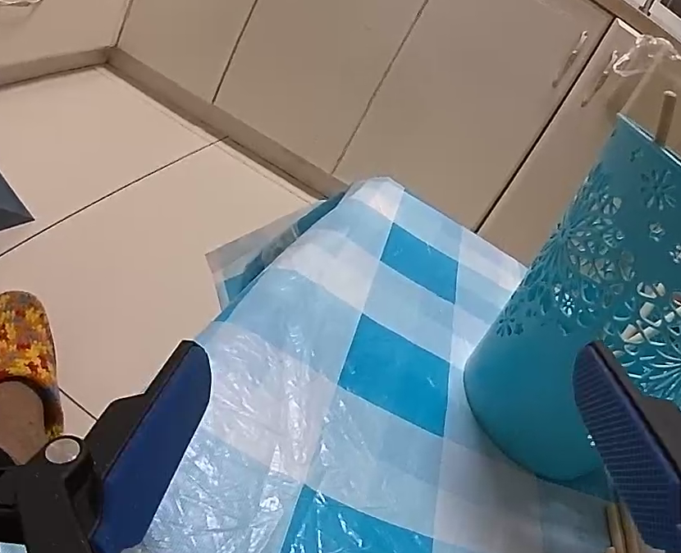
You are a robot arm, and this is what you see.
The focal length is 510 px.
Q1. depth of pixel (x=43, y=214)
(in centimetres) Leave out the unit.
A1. 83.6

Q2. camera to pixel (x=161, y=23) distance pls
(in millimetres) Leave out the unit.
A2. 1242

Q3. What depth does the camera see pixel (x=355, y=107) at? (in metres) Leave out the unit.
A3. 1.192

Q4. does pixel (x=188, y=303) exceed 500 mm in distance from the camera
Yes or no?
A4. Yes

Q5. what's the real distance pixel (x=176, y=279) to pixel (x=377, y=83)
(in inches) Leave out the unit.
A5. 26.0

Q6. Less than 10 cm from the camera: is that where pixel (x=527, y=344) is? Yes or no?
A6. No

